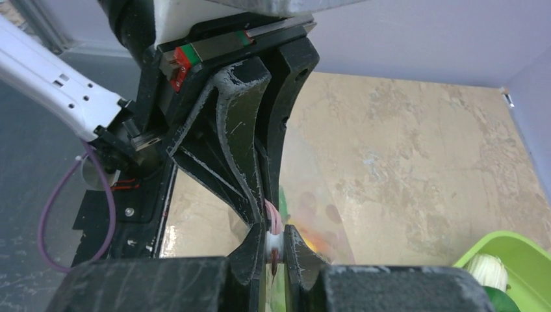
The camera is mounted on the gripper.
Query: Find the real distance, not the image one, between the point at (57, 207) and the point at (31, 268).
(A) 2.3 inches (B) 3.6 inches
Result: B
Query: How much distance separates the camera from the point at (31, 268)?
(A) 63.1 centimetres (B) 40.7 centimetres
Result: B
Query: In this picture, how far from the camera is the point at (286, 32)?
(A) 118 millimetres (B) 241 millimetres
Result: A
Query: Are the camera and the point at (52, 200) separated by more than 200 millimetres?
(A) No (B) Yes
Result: B
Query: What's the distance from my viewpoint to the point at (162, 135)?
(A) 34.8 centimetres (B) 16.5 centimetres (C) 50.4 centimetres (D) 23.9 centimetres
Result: B
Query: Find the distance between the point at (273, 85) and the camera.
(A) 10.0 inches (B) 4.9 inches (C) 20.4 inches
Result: B
